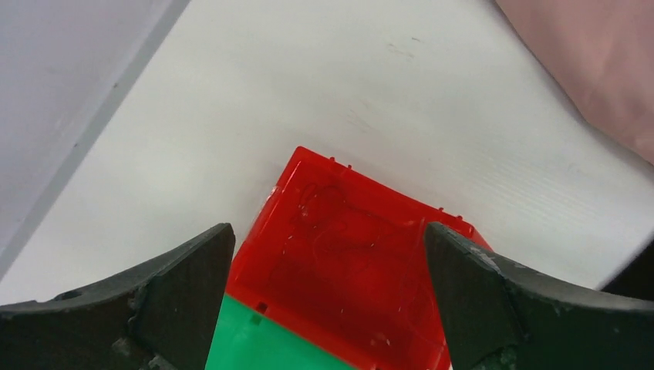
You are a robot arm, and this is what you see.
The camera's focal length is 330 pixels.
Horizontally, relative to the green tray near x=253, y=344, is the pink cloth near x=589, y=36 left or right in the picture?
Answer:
right
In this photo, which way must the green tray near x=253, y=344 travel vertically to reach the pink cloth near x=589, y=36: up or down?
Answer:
up
